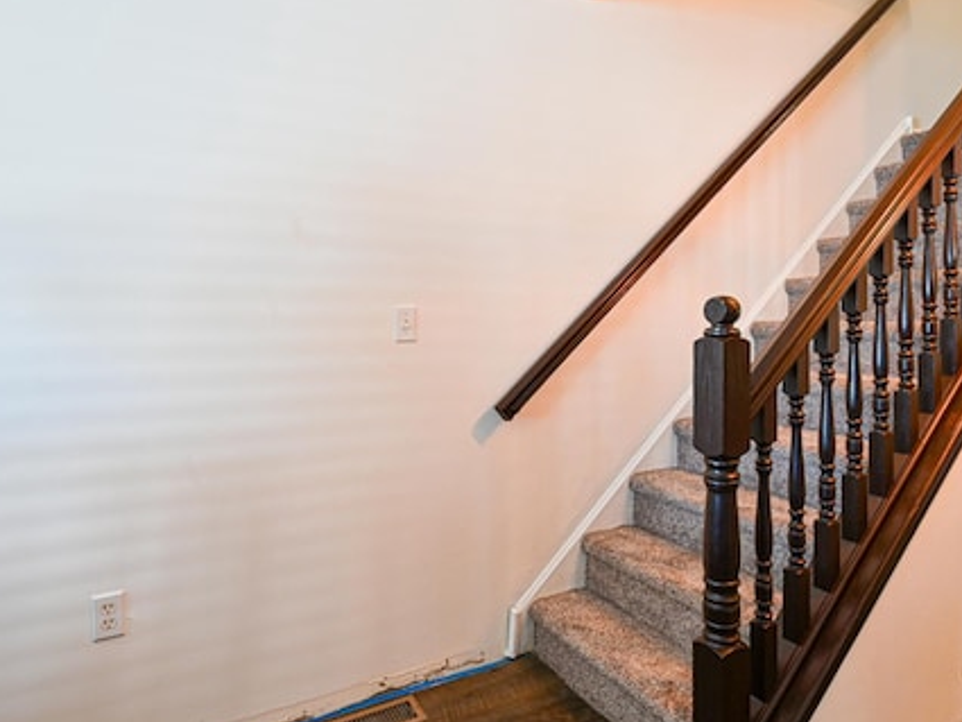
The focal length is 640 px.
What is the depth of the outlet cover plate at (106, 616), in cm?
154.9
